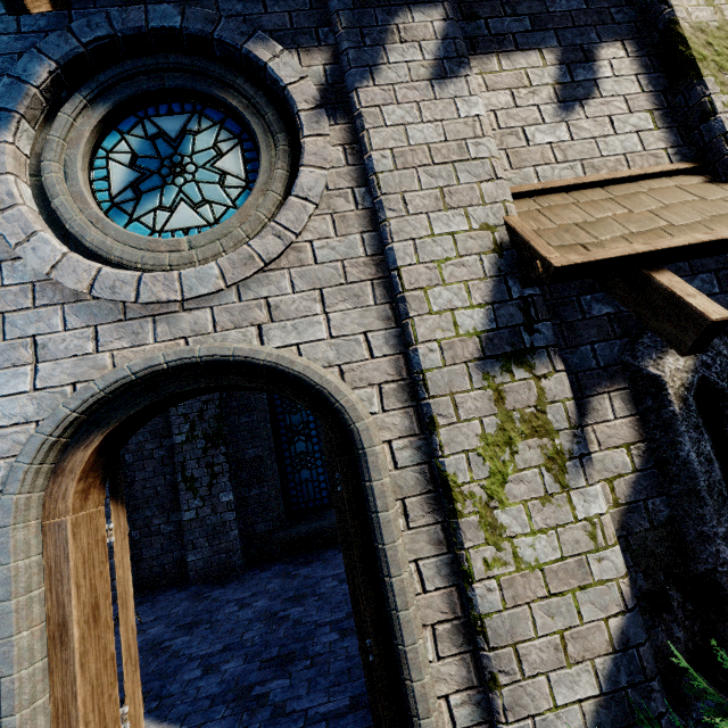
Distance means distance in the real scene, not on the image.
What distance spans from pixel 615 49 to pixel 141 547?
1008 centimetres

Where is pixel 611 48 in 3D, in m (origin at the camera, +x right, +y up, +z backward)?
(2.25, 2.88, -3.32)

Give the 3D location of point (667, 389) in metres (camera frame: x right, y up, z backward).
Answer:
(2.14, -0.18, -2.57)

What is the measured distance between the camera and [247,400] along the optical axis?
7.86 metres

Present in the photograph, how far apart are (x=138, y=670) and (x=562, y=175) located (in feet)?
16.0

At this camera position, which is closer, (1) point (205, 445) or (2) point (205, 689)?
(2) point (205, 689)

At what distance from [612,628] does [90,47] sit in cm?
541

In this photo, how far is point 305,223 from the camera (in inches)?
103

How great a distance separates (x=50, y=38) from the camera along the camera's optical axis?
2748mm

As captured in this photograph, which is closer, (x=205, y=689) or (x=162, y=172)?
(x=162, y=172)

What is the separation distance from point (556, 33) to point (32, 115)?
4.42 m

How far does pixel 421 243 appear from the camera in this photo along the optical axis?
2.57 metres

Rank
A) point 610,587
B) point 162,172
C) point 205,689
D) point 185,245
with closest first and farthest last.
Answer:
point 610,587, point 185,245, point 162,172, point 205,689

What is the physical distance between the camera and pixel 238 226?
276 cm

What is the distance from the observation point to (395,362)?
8.22 ft

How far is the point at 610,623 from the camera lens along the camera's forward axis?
7.16 feet

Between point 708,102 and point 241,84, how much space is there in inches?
152

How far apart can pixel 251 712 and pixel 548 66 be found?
246 inches

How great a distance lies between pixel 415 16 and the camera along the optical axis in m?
2.96

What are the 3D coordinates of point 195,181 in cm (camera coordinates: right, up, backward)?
(-136, 147, -293)

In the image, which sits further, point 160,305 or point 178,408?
point 178,408

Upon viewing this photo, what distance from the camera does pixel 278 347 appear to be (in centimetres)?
247

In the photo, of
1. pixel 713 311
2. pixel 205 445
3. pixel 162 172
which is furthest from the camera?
pixel 205 445
